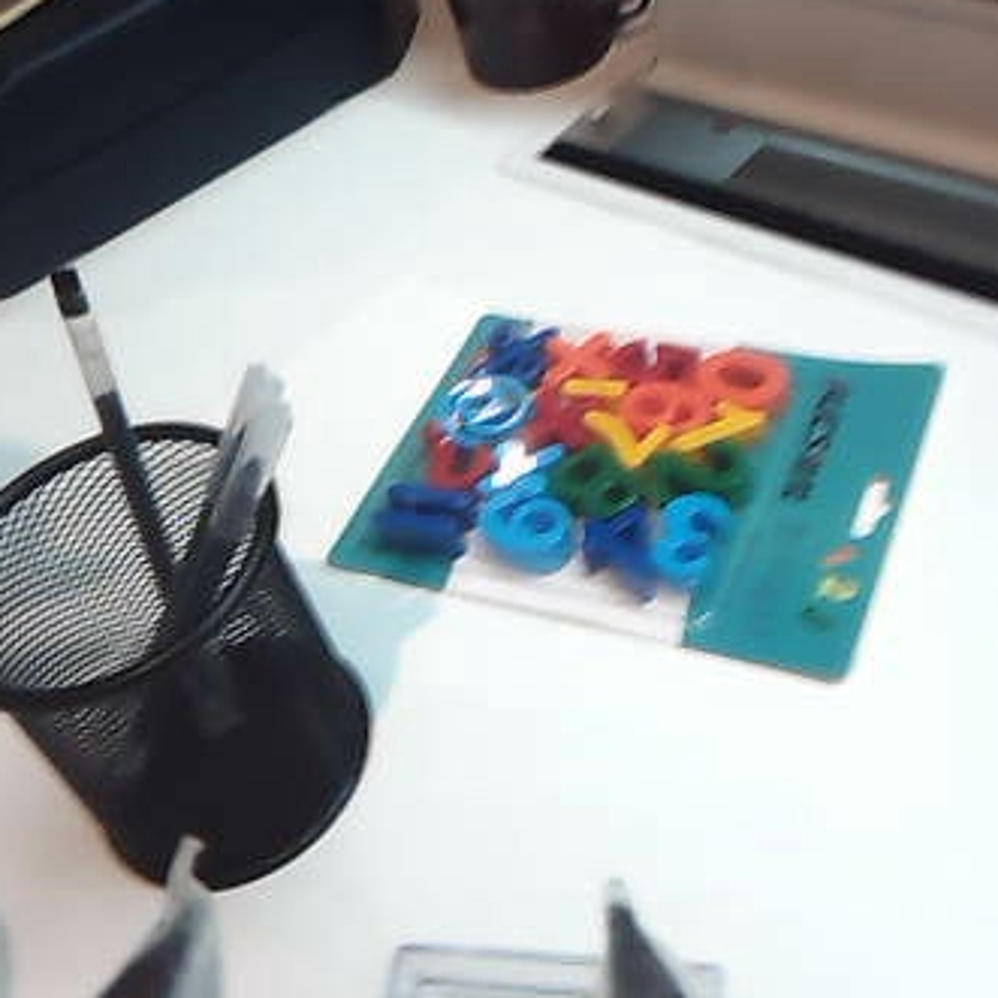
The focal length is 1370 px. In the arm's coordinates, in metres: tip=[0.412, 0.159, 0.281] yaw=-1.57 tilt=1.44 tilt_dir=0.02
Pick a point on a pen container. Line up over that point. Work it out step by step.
Pen container: pixel (221, 728)
Going straight down, the gripper lands: below the picture
Offset right in the picture ≈ -0.107 m
Offset up in the picture ≈ 0.162 m
Picture right, in the arm's axes = (cos(yaw), sin(yaw)) = (cos(-1.57), sin(-1.57)) = (0.001, -1.000)
Picture up, in the arm's axes = (-sin(yaw), cos(yaw)) = (1.000, 0.001)
Move = offset right × picture right + offset up × picture up = -0.107 × (0.001, -1.000) + 0.162 × (1.000, 0.001) = (0.162, 0.107) m
Target = tip + move = (0.412, 0.159) + (0.162, 0.107) = (0.574, 0.266) m
Length of the move = √(0.162² + 0.107²) = 0.194 m
Already lined up (within 0.02 m)? 0.194 ≥ 0.02, so no
